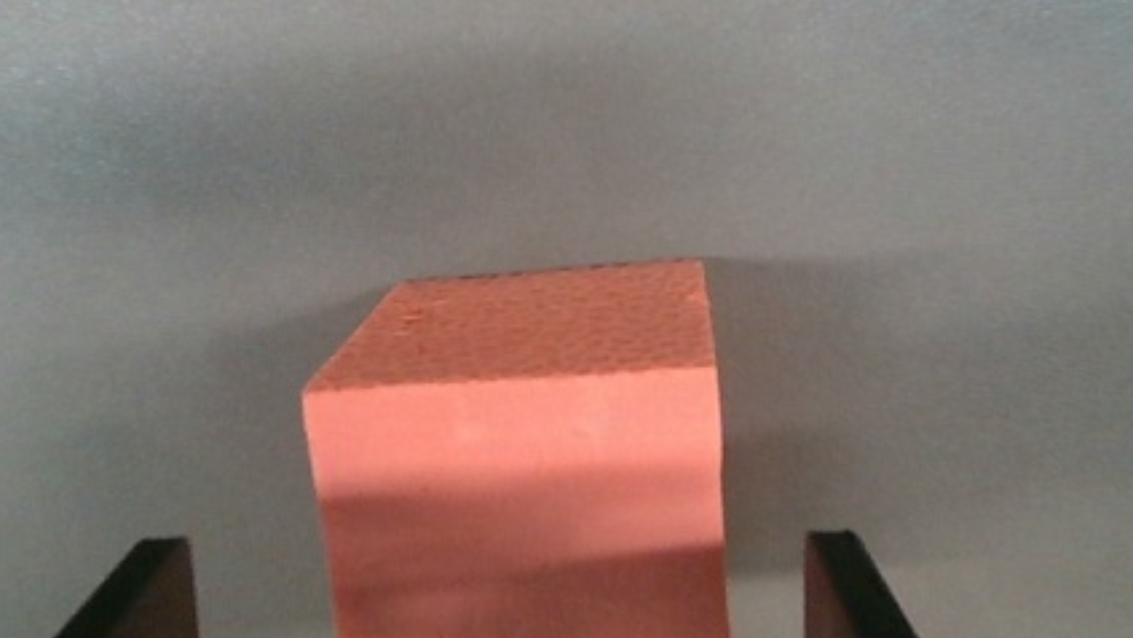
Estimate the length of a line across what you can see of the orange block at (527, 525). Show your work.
Physical size ≈ 5.5 cm
Opposite edges: (327, 541), (722, 511)
Apparent size = √((722 - 327)² + (541 - 511)²) = 396 px
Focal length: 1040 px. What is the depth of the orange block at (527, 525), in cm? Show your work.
Depth = focal length · physical size / apparent size = 1040 · 5.5 / 396 = 14.4 cm
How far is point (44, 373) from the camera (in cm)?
21.1
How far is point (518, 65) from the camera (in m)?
0.19
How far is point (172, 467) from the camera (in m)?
0.21
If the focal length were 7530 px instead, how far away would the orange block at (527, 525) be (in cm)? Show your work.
Depth = focal length · physical size / apparent size = 7530 · 5.5 / 396 = 104.6 cm
